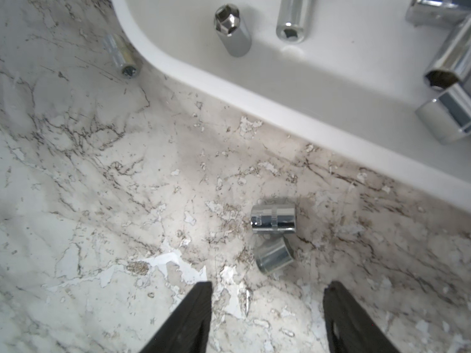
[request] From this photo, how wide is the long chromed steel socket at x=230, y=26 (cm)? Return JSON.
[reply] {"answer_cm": 1.6}
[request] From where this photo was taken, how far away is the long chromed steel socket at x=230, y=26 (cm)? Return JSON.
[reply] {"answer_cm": 11.6}
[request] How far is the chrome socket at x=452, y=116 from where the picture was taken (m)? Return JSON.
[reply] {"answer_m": 0.098}
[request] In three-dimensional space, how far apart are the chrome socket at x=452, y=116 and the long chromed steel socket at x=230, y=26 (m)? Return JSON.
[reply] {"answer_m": 0.117}
